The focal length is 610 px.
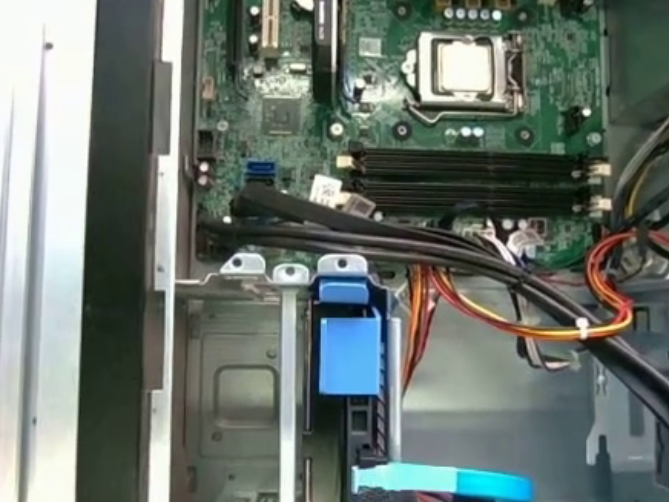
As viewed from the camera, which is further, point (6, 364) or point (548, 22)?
point (548, 22)

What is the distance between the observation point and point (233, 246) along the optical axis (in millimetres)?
328

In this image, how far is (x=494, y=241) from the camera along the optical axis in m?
0.321

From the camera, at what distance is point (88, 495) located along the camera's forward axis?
180 mm

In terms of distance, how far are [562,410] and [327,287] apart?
0.747ft

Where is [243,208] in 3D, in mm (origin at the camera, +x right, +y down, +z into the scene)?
(-45, -21, 306)

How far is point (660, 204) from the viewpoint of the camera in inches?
14.64

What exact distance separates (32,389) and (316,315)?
0.223 m

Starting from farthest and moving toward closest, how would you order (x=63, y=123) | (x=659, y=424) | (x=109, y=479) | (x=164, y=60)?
(x=63, y=123) → (x=659, y=424) → (x=164, y=60) → (x=109, y=479)

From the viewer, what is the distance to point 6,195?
0.363 m

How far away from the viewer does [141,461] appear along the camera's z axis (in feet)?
0.604

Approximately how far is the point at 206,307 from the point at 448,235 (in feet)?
0.490

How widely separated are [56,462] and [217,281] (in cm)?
20.3

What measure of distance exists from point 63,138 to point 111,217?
209mm

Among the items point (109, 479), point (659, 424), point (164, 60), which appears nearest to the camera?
point (109, 479)

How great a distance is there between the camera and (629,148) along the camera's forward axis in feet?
1.237

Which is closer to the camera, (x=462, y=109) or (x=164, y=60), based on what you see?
(x=164, y=60)

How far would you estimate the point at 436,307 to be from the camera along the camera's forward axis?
0.365 m

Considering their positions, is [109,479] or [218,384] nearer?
[109,479]

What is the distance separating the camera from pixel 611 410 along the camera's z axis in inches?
11.95

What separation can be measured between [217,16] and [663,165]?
0.287 meters

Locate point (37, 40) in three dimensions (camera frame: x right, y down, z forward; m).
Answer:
(-0.181, -0.128, 0.377)

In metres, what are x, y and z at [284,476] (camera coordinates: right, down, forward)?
(-0.017, 0.076, 0.203)
